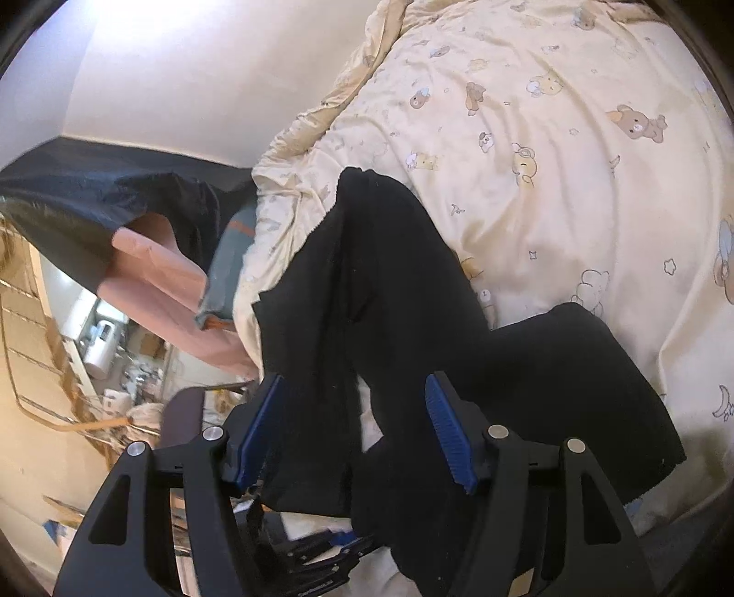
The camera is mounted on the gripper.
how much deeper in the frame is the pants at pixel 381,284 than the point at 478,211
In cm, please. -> About 9.2 cm
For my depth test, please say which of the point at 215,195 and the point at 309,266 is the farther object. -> The point at 215,195
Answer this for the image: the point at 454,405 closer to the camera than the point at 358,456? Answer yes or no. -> Yes
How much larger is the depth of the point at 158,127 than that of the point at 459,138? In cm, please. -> About 83.7 cm
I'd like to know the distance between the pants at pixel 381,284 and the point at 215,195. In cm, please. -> About 98.2 cm
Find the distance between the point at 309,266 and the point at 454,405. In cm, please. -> About 45.7 cm
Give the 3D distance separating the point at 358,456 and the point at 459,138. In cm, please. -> About 42.8 cm
